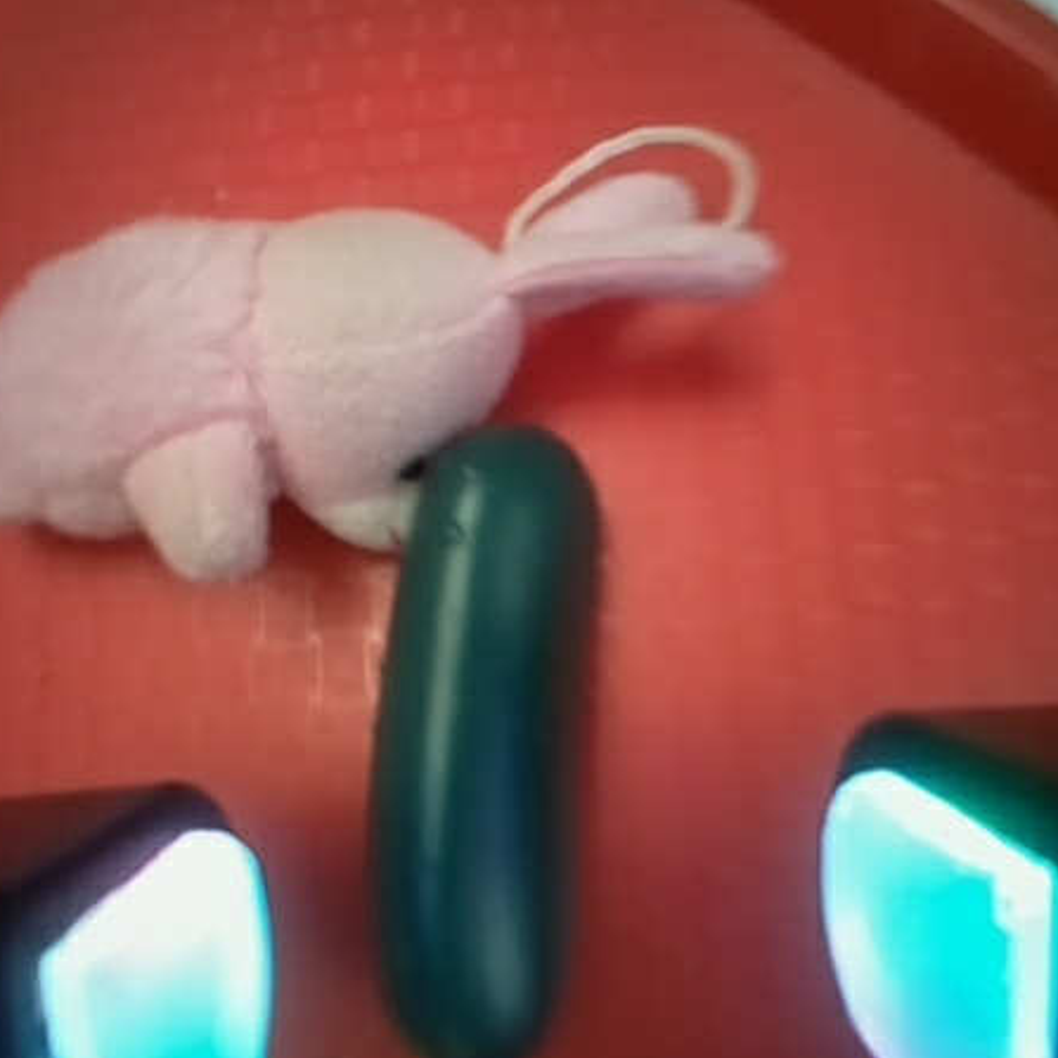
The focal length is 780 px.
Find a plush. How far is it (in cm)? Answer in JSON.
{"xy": [188, 368], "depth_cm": 8.0}
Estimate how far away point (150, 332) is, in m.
0.079
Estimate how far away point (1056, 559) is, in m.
0.108
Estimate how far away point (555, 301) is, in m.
0.094
